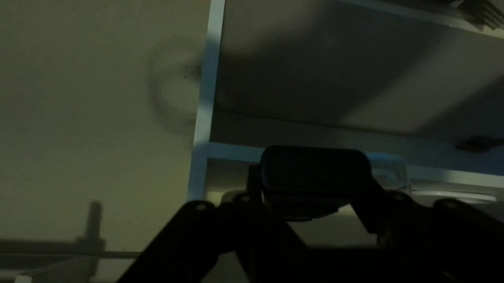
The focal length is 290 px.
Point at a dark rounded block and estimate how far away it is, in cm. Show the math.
Location: (315, 169)
Edges: (261, 168), (371, 174)
Span in the image = √((371 - 261)² + (174 - 168)²) = 110 px
Real span ≈ 5.1 cm
Distance from the camera = focal length · real span / span in the image = 290 · 5.1 / 110 = 13.4 cm
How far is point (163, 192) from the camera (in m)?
0.60
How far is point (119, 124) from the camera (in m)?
0.61
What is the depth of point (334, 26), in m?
0.35
